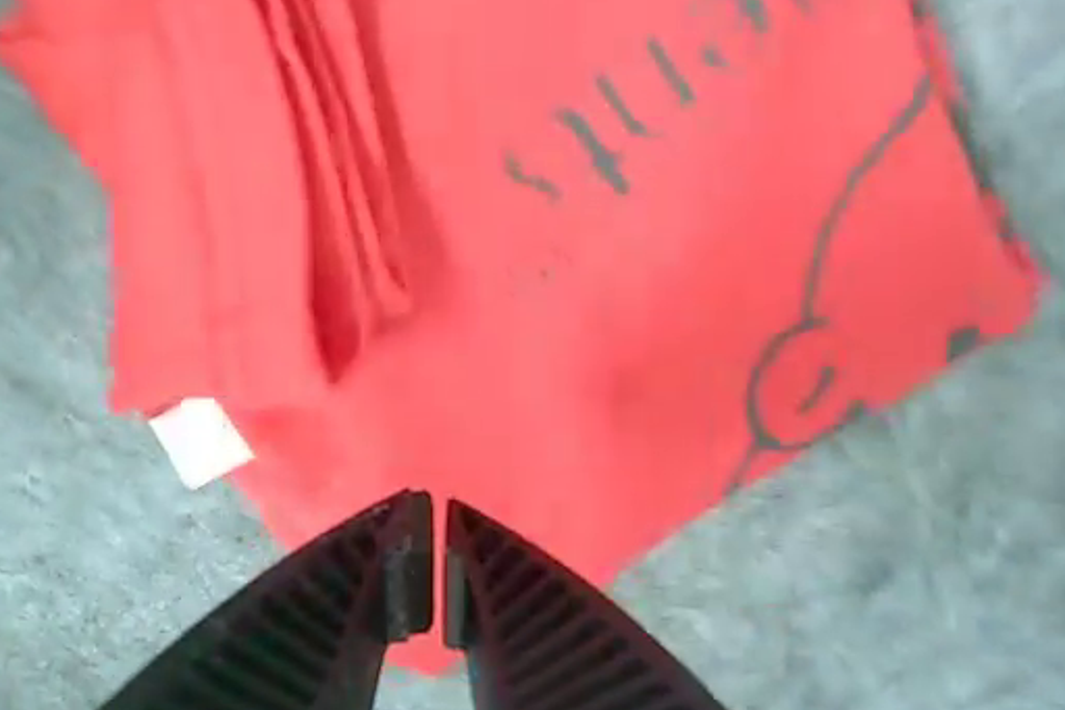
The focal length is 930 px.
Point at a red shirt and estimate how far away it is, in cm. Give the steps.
Pixel: (647, 282)
Edge pixels: (111, 225), (1009, 225)
Span in pixels = 1009 - 111 = 898 px
True span: about 16.9 cm
Distance = focal length * true span / span in pixels = 930 * 16.9 / 898 = 17.5 cm
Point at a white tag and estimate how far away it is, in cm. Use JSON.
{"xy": [200, 442], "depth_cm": 20.5}
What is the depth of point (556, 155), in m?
0.175
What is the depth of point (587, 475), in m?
0.206
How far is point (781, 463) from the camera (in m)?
0.205
